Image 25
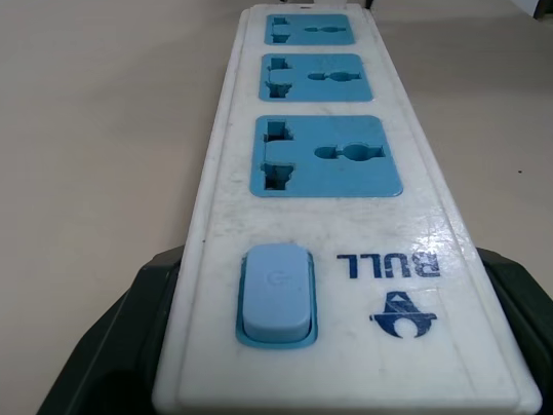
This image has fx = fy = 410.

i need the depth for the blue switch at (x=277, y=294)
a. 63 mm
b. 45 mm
a
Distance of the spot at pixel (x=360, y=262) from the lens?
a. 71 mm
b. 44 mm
a
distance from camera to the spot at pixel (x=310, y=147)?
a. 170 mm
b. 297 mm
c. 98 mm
c
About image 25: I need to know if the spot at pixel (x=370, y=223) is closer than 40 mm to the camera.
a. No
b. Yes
a
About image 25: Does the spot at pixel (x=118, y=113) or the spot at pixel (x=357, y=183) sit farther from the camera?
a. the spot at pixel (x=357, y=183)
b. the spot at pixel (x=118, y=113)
b
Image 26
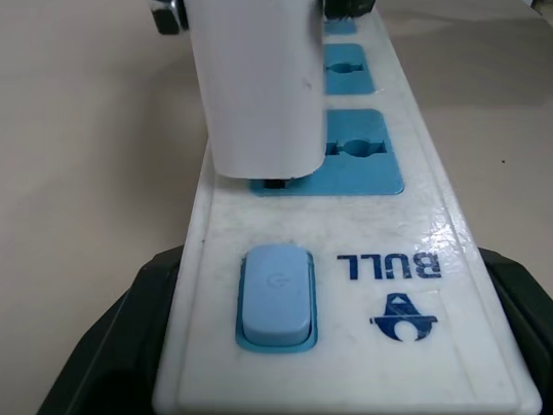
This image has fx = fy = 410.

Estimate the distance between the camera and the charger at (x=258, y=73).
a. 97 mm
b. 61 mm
b
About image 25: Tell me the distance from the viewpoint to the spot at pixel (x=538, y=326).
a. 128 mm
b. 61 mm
b
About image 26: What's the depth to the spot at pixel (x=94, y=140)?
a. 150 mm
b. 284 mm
a
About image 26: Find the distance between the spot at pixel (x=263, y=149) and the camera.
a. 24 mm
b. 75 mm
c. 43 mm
b
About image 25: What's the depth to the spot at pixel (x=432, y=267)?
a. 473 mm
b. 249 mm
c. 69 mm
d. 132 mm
c
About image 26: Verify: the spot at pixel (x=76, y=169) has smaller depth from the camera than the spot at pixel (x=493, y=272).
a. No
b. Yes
a
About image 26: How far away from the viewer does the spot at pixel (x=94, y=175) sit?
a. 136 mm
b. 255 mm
a
